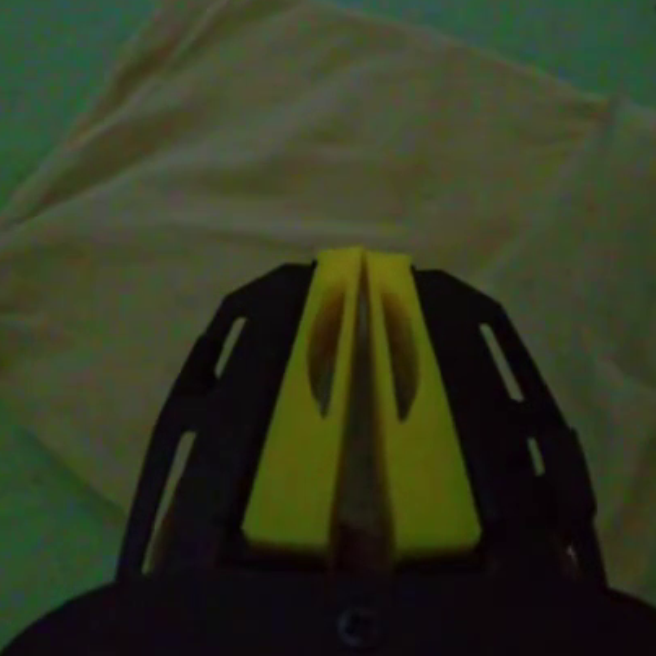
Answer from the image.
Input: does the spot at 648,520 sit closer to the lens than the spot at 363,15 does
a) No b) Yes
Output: b) Yes
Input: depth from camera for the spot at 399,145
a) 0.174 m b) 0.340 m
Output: b) 0.340 m
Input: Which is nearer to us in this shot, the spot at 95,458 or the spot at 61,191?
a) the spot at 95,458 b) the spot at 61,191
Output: a) the spot at 95,458
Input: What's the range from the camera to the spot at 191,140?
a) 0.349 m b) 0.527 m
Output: a) 0.349 m
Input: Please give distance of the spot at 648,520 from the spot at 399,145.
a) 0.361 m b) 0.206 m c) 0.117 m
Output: a) 0.361 m
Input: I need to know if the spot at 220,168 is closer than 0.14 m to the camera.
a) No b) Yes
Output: a) No
